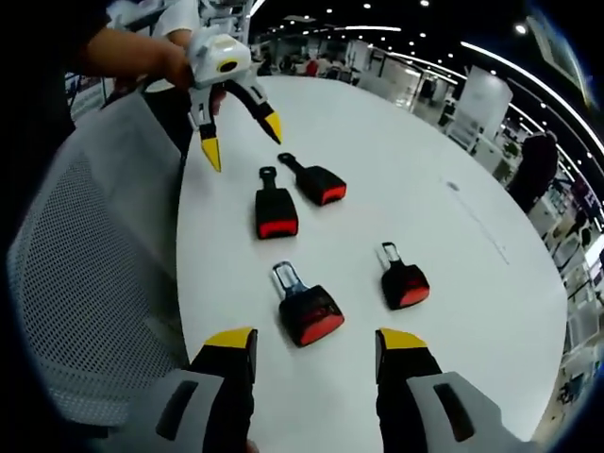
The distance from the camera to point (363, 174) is 37.8 cm.
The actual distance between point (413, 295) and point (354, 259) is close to 8.9 cm.
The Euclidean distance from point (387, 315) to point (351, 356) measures 6.4 cm.
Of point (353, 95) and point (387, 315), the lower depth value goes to point (387, 315).
